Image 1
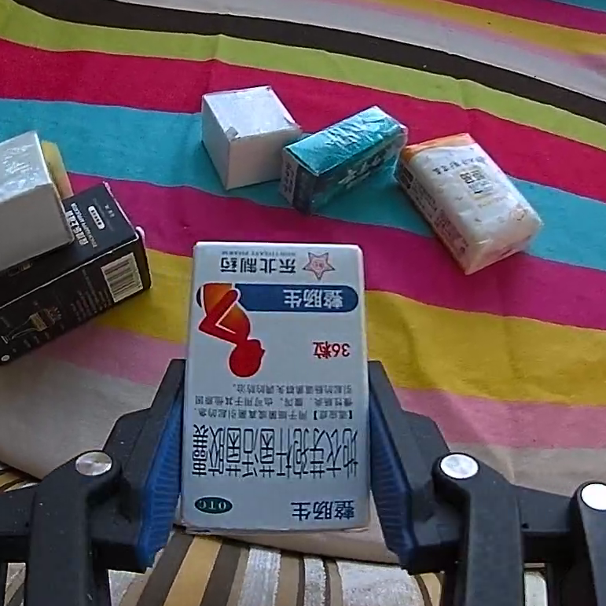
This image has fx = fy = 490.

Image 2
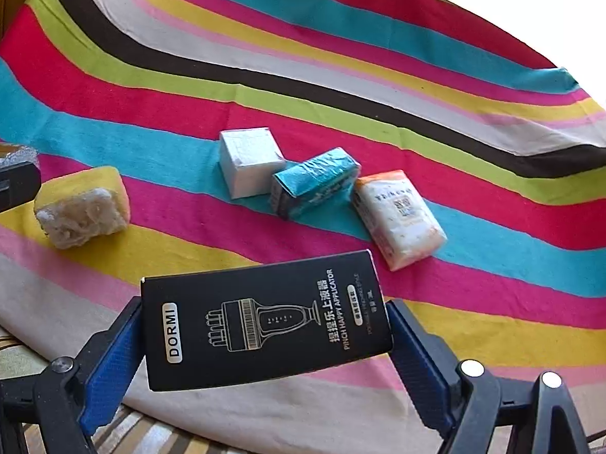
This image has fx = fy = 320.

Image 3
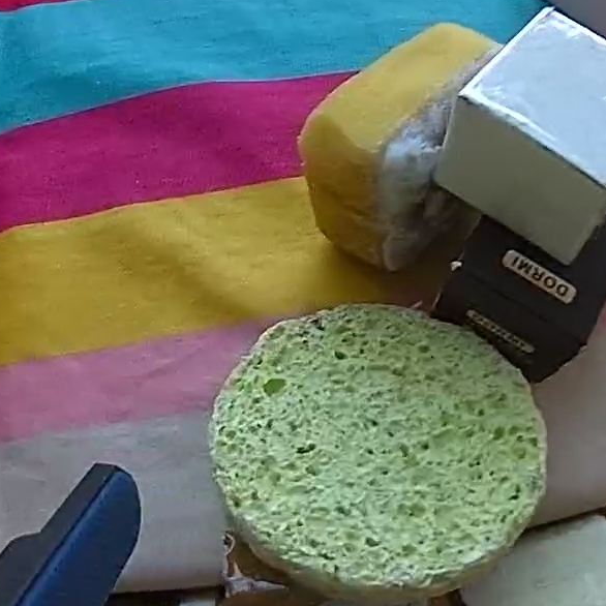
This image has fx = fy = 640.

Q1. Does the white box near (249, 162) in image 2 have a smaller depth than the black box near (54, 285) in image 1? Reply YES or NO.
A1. NO

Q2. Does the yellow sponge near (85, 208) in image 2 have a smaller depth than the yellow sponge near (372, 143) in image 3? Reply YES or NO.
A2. NO

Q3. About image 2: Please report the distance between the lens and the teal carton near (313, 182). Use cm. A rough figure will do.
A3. 22 cm

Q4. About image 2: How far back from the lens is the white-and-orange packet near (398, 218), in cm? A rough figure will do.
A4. 22 cm

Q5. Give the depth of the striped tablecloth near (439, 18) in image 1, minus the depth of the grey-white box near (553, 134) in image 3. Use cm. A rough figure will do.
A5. 30 cm

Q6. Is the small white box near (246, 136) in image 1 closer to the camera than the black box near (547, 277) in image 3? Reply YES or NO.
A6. NO

